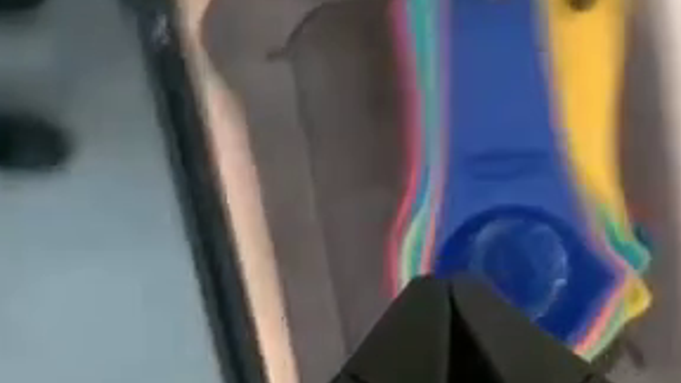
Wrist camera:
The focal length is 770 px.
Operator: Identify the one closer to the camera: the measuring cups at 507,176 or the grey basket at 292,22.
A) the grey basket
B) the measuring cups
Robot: B) the measuring cups
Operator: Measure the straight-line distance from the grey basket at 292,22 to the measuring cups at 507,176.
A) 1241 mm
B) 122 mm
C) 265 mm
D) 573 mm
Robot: B) 122 mm
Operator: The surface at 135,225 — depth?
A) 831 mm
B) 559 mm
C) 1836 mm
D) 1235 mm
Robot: D) 1235 mm
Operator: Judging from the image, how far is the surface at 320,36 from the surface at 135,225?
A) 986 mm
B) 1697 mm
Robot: A) 986 mm
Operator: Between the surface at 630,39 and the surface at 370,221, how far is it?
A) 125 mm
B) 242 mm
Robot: A) 125 mm
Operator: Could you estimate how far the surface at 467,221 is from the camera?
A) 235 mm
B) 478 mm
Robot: A) 235 mm
